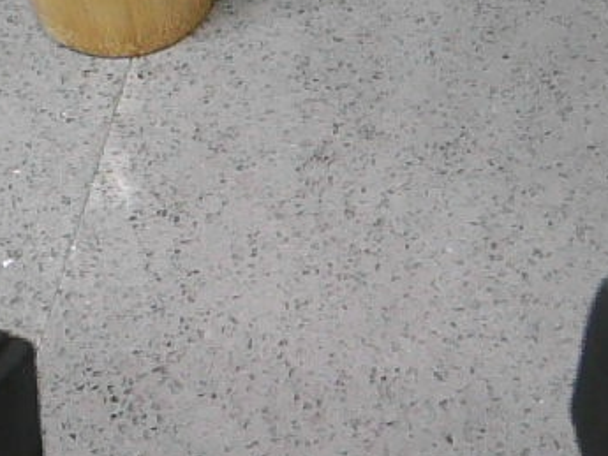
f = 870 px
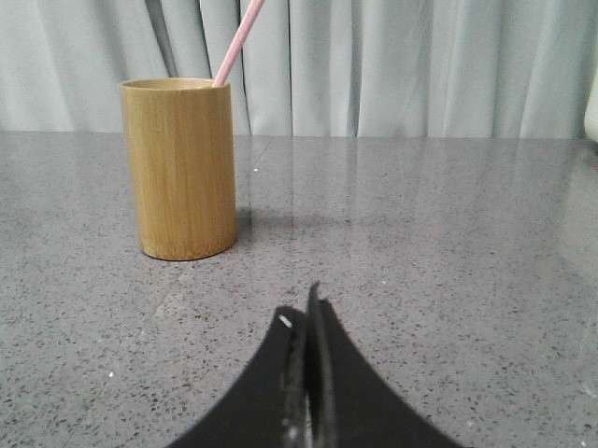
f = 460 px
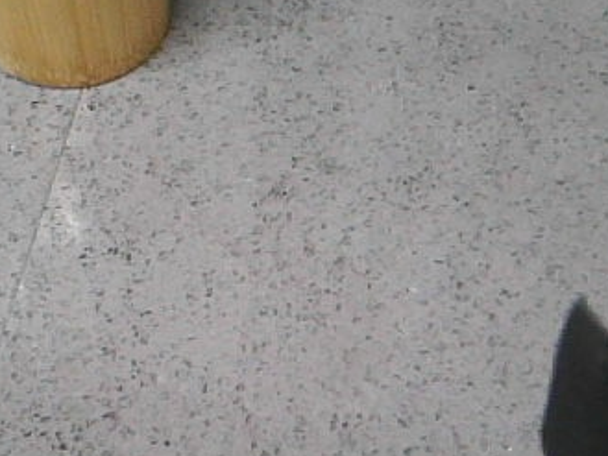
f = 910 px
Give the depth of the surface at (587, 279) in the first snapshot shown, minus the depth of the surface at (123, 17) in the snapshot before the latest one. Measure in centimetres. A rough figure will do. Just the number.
-40

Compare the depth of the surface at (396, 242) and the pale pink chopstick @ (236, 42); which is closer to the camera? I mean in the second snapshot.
pale pink chopstick @ (236, 42)

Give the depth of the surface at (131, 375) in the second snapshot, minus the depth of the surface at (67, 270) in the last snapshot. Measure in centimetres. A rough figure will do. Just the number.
-7

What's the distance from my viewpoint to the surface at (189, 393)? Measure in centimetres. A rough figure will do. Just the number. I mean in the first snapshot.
29

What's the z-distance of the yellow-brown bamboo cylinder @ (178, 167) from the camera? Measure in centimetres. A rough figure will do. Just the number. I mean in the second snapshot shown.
33

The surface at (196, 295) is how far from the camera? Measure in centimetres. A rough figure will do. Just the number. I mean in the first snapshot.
30

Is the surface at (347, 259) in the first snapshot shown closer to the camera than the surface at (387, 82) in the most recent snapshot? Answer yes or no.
yes

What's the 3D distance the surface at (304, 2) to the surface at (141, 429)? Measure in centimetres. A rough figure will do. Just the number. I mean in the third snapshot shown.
20

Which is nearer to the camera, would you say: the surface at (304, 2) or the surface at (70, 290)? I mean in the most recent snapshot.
surface at (70, 290)

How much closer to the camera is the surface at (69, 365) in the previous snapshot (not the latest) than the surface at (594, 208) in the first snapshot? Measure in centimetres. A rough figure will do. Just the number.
7

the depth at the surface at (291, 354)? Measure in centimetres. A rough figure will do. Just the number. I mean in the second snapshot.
9

